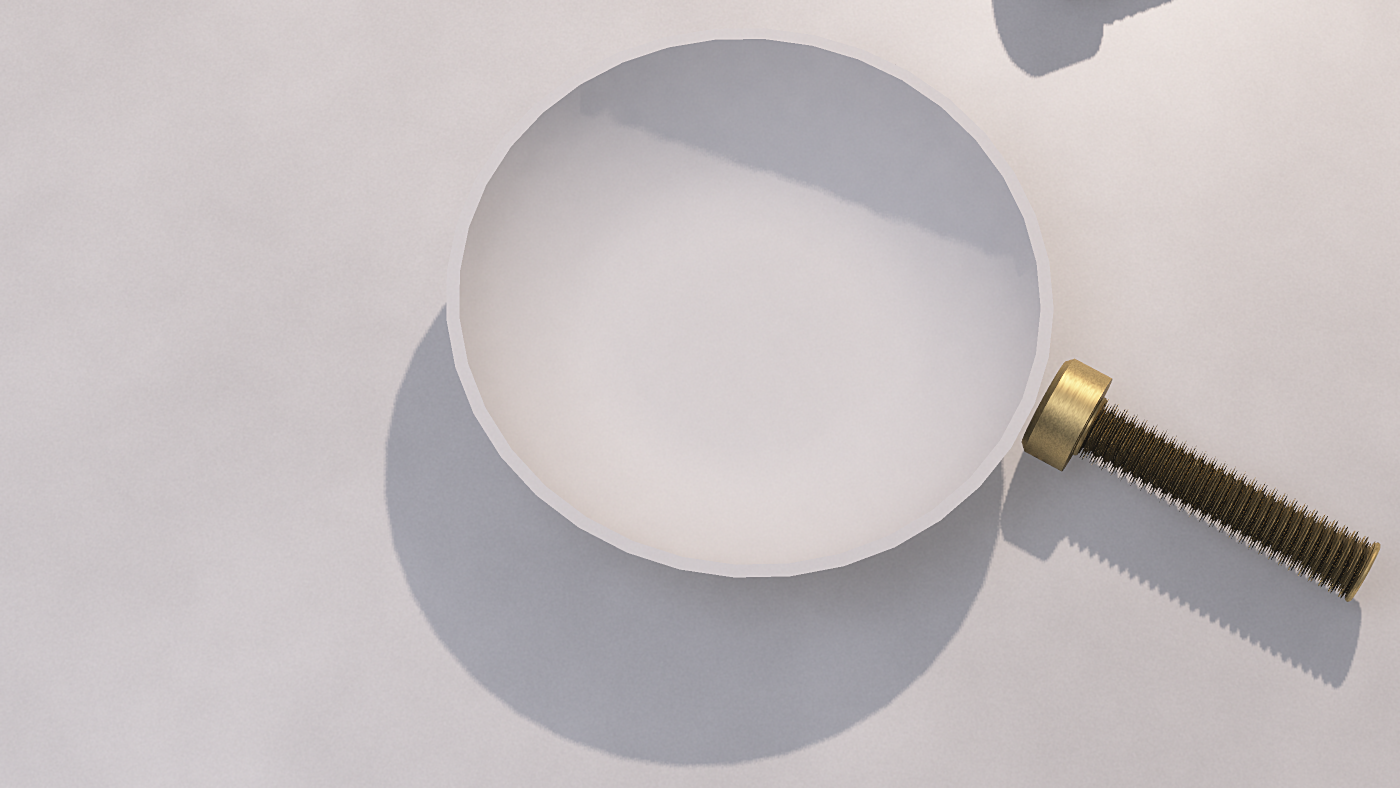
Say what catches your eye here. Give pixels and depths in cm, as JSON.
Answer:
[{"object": "bowl", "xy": [749, 302], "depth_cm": 62.3}]

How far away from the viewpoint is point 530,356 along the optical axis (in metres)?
0.608

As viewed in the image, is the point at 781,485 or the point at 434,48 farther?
the point at 434,48

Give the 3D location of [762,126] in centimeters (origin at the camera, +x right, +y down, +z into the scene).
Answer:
(1.5, -6.5, 63.3)

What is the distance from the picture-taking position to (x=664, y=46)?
620mm

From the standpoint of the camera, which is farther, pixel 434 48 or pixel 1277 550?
pixel 434 48

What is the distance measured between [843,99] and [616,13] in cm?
6.9

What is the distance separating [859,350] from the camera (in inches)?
24.38

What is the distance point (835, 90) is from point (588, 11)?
0.073m

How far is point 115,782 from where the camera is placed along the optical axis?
0.577 metres

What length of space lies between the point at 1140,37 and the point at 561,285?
165mm

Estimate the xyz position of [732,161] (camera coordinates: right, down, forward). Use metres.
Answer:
(0.008, -0.057, 0.634)

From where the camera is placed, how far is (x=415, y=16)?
2.156 feet

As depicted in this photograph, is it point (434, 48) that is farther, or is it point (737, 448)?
point (434, 48)

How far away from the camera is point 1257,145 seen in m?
0.649

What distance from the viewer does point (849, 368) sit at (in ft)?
2.025

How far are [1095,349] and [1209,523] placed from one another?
0.167 ft

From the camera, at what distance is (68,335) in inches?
24.41
